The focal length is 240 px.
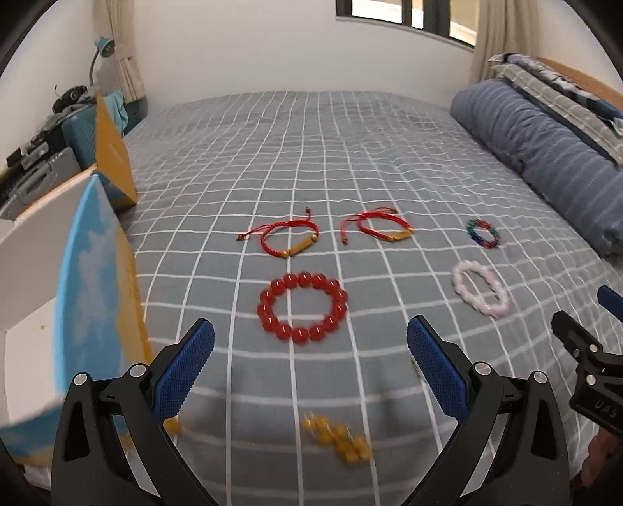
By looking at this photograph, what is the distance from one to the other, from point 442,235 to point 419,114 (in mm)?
772

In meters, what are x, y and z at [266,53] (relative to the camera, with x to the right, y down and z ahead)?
(-0.192, -0.897, 0.769)

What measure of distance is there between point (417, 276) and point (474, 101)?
0.89 metres

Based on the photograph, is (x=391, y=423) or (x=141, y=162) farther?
(x=141, y=162)

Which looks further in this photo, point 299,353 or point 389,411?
point 299,353

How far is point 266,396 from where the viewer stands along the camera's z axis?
152 mm

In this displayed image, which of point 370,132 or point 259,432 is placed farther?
point 370,132

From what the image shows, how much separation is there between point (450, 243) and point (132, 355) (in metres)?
0.35

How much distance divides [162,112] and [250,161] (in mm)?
848

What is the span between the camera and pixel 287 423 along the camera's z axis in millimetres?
138

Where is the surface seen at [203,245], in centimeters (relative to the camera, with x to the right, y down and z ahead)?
(-12.5, -1.3, 26.1)

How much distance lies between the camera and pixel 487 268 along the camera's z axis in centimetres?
23.5

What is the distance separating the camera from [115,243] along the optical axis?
18.4 centimetres

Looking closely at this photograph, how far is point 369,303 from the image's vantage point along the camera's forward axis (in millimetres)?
206

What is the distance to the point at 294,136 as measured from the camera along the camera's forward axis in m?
0.58

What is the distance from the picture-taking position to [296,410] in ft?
0.48

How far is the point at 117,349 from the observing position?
0.356 feet

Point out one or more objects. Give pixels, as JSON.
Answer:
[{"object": "red bead bracelet", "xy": [302, 308]}, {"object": "cluttered desk", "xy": [35, 156]}]
